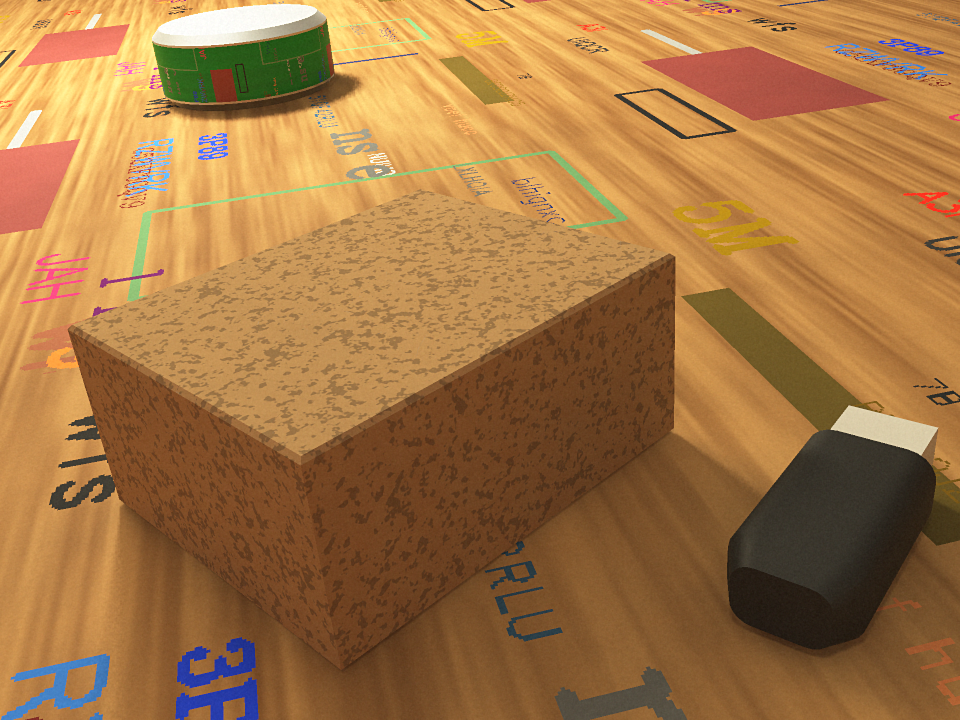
lens-to-plug at (834,530) distance - 15 centimetres.
the can at (244,57) depth estimate - 47 centimetres.
closer one (pixel (22,169), pixel (928,489)) - Pixel (928,489).
